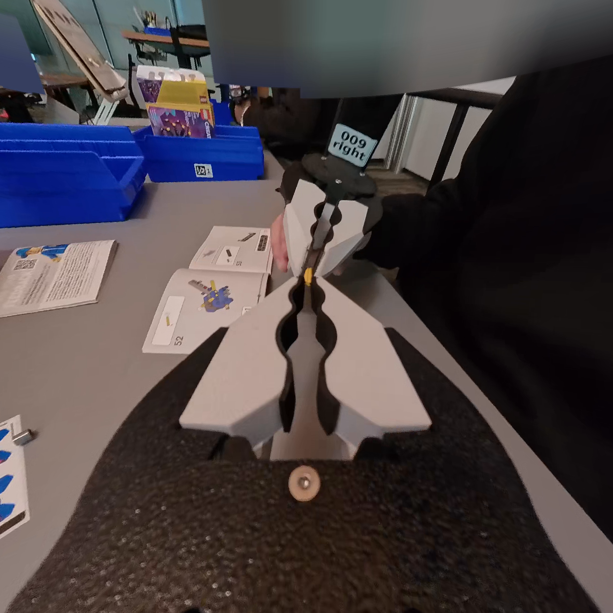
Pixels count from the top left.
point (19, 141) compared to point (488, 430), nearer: point (488, 430)
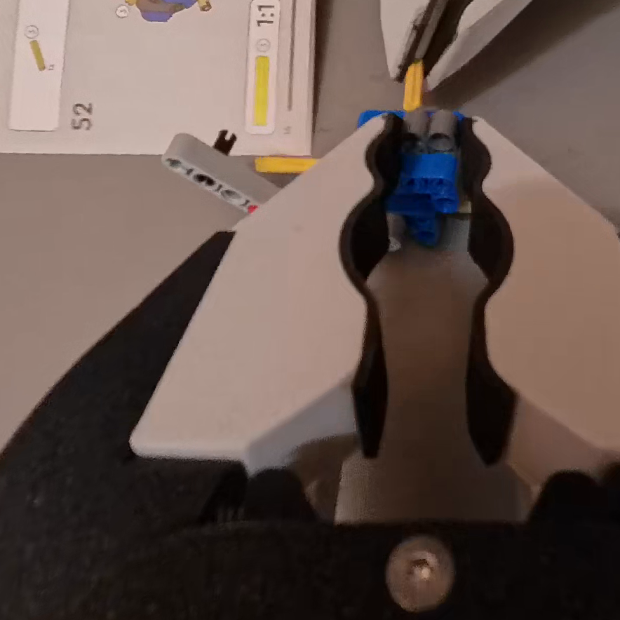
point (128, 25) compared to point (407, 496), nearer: point (407, 496)
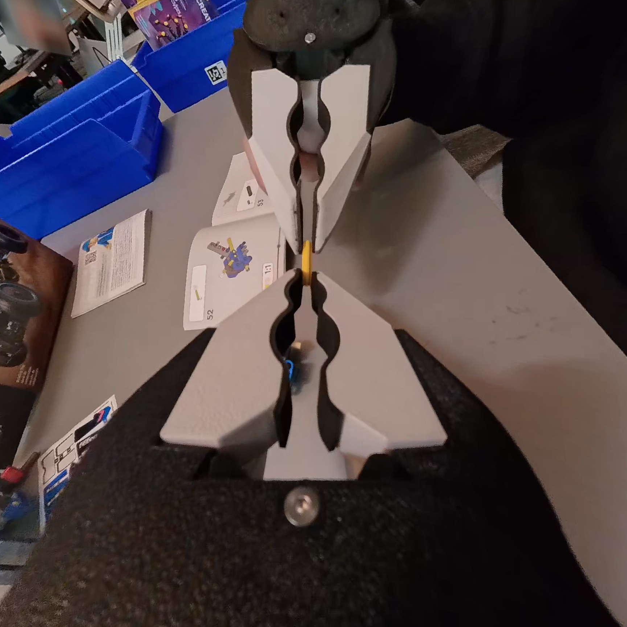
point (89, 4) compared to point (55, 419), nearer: point (55, 419)
